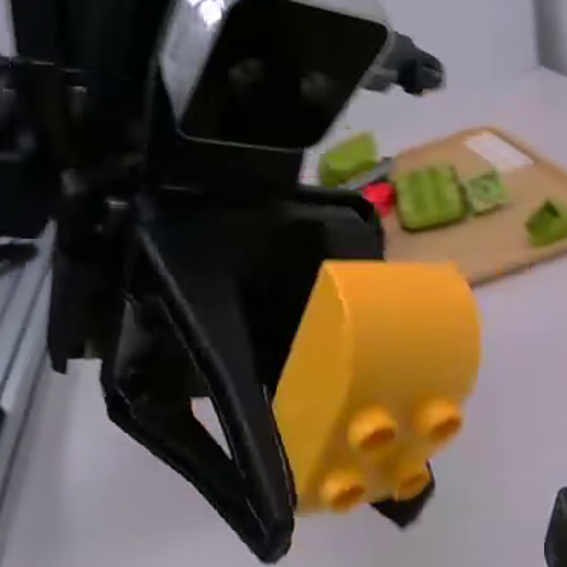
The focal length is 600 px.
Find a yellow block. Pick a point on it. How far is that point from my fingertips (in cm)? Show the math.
Where the fingertips would meet: pixel (258, 525), depth ≈ 9.5 cm
Yellow block: pixel (382, 364), depth ≈ 10.3 cm
Ahead = object depth − fingertip depth = 10.3 − 9.5 = 0.8 cm
Right of the fingertips ≈ 2.1 cm
Down from the fingertips ≈ -2.5 cm
Total distance = √(ahead² + right² + down²) = √(0.8² + 2.1² + (-2.5)²) = 3.4 cm
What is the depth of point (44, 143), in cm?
21.3
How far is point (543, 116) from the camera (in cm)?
68.3
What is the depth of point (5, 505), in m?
0.474
